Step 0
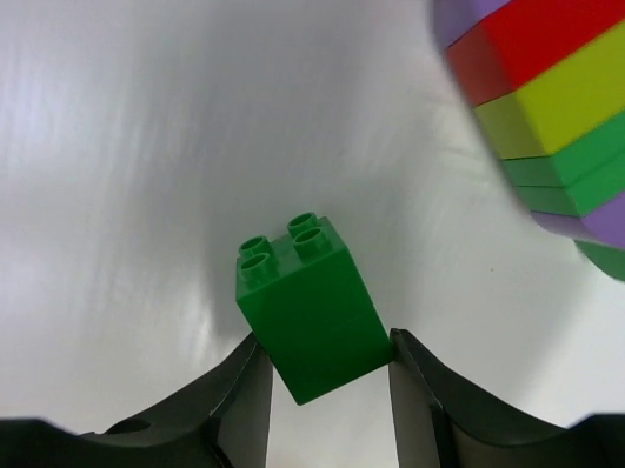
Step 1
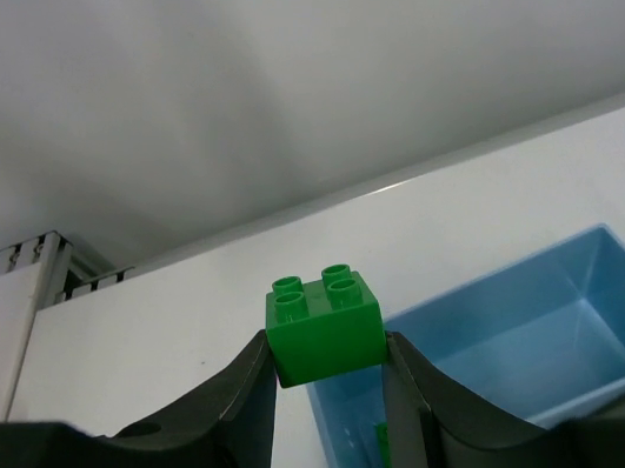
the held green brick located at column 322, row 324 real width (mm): 31
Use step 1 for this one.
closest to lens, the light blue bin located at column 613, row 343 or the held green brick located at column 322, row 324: held green brick
